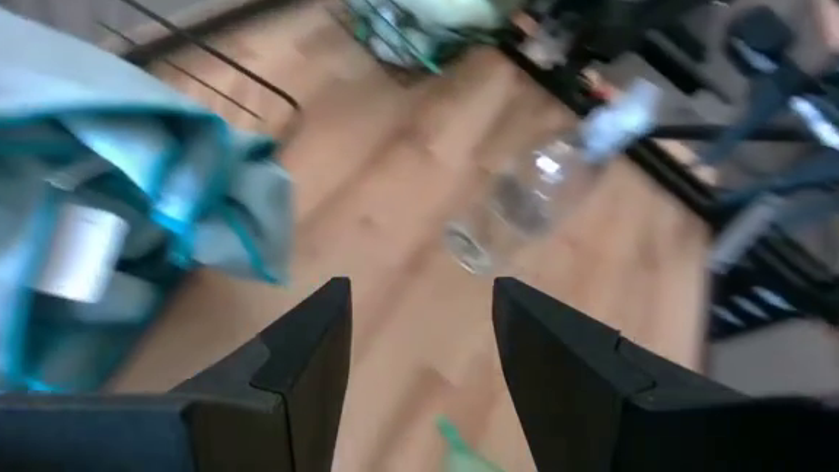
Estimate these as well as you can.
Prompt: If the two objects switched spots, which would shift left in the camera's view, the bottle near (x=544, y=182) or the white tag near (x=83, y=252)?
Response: the bottle

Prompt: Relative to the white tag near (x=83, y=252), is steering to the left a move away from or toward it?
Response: toward

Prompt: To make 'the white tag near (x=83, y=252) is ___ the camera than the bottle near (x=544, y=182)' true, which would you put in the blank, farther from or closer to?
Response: closer to

